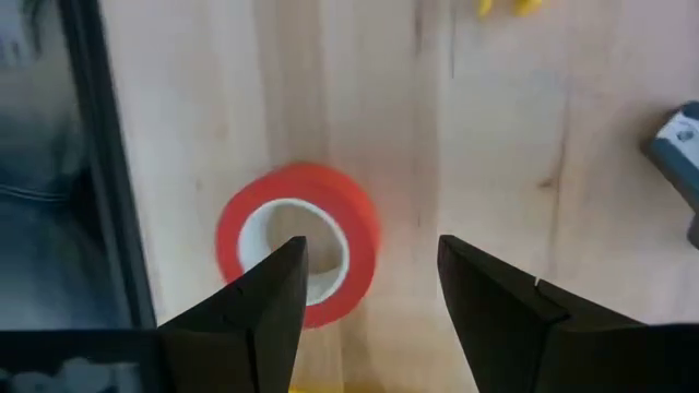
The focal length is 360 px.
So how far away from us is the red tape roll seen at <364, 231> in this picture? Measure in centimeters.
12.7
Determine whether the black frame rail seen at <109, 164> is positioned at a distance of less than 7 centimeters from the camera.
No.
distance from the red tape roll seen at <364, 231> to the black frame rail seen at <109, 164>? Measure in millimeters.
123
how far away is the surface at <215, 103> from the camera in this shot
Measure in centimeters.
14.7
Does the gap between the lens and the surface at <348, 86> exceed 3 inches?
Yes.
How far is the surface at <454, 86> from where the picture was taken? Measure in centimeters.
13.0
